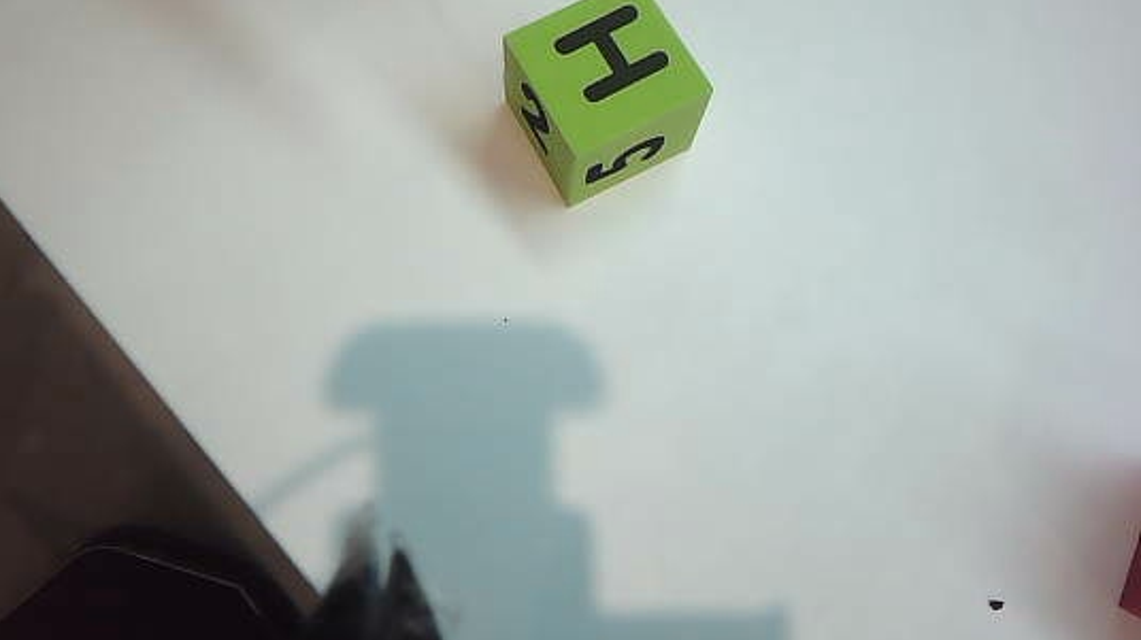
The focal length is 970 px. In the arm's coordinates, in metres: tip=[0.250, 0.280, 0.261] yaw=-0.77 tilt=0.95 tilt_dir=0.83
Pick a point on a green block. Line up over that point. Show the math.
Green block: pixel (609, 94)
Where the gripper would land: (471, 597)
Offset right in the picture ≈ 0.043 m
Offset up in the picture ≈ 0.151 m
Picture right, in the arm's axes = (cos(yaw), sin(yaw)) = (cos(-0.77), sin(-0.77)) = (0.718, -0.696)
Picture up, in the arm's axes = (-sin(yaw), cos(yaw)) = (0.696, 0.718)
Move = offset right × picture right + offset up × picture up = 0.043 × (0.718, -0.696) + 0.151 × (0.696, 0.718) = (0.136, 0.078) m
New position = tip + move = (0.250, 0.280) + (0.136, 0.078) = (0.386, 0.358) m
Length of the move = √(0.136² + 0.078²) = 0.157 m
Lined up already (within 0.02 m)? 0.157 ≥ 0.02, so no
